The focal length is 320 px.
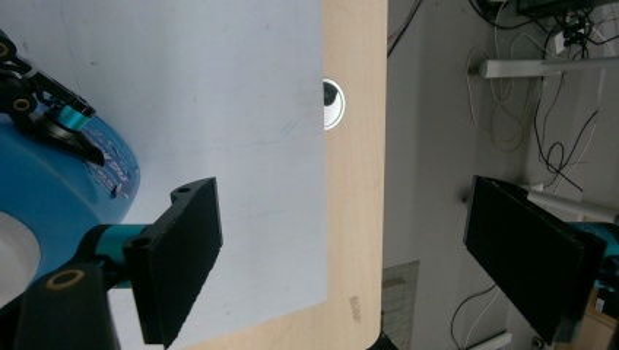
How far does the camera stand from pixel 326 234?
35.9 cm

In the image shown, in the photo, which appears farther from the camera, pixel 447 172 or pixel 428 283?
pixel 428 283

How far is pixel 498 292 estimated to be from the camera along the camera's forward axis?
5.735 feet

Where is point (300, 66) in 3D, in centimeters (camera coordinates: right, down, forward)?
(-0.9, -10.4, 30.3)

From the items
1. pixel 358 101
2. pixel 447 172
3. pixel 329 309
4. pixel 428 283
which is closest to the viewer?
pixel 358 101

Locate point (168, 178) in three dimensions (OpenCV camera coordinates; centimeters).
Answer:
(-12.2, 0.3, 27.6)

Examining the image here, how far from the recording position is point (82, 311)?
0.05 meters

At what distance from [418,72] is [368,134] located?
0.97 meters

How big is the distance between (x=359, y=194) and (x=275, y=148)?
13.6 cm

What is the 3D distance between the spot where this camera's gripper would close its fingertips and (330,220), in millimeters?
276

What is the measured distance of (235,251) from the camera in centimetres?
31.8

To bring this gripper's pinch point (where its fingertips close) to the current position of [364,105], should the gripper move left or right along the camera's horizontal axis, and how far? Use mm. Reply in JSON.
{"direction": "right", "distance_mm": 55}

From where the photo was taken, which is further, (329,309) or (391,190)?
(391,190)

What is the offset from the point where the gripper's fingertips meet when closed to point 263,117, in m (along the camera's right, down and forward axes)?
(-0.052, -0.061, 0.187)

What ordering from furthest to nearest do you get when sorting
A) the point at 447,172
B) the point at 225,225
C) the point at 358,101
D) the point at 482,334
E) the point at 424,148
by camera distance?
1. the point at 482,334
2. the point at 447,172
3. the point at 424,148
4. the point at 358,101
5. the point at 225,225

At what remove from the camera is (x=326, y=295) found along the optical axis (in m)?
0.38

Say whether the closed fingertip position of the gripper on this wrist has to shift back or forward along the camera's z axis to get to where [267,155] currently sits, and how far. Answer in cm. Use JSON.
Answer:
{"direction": "forward", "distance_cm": 19.7}

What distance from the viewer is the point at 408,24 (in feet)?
3.78

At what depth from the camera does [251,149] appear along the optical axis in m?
0.30

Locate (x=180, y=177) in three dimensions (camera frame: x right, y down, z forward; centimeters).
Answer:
(-11.3, 0.2, 27.9)

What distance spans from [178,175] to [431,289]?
1518 millimetres

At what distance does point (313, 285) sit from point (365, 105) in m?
0.22

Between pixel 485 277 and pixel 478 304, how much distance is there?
6.10 inches

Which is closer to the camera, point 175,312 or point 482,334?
point 175,312

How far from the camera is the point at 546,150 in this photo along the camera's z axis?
165.5 centimetres

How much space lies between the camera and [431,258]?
1464 mm

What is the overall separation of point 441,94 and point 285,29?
45.51 inches
